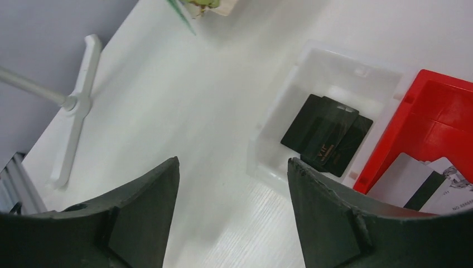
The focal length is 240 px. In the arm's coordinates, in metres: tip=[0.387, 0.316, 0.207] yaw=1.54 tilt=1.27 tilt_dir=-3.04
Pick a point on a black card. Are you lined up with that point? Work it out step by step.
Black card: at (337, 114)
Going straight down, the gripper lands at: (284, 192)
Error right in the image ≈ 0.074 m
Error up in the image ≈ 0.101 m
Image right, in the arm's axes = (cos(yaw), sin(yaw)) = (cos(1.54), sin(1.54)) = (0.031, 1.000)
Image up, in the arm's axes = (-sin(yaw), cos(yaw)) = (-1.000, 0.031)
Move = error right × image right + error up × image up = 0.074 × (0.031, 1.000) + 0.101 × (-1.000, 0.031) = (-0.099, 0.077) m
New position = tip + move = (0.387, 0.316) + (-0.099, 0.077) = (0.288, 0.393) m
Distance to move = √((-0.099)² + 0.077²) = 0.125 m
Lined up (within 0.02 m)? 0.125 ≥ 0.02, so no
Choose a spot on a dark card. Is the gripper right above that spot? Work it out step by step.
Dark card: at (336, 166)
Going straight down, the gripper lands at: (284, 192)
Error right in the image ≈ 0.063 m
Error up in the image ≈ 0.033 m
Image right, in the arm's axes = (cos(yaw), sin(yaw)) = (cos(1.54), sin(1.54)) = (0.031, 1.000)
Image up, in the arm's axes = (-sin(yaw), cos(yaw)) = (-1.000, 0.031)
Move = error right × image right + error up × image up = 0.063 × (0.031, 1.000) + 0.033 × (-1.000, 0.031) = (-0.031, 0.064) m
New position = tip + move = (0.387, 0.316) + (-0.031, 0.064) = (0.356, 0.380) m
Distance to move = √((-0.031)² + 0.064²) = 0.071 m
Lined up (within 0.02 m)? 0.071 ≥ 0.02, so no
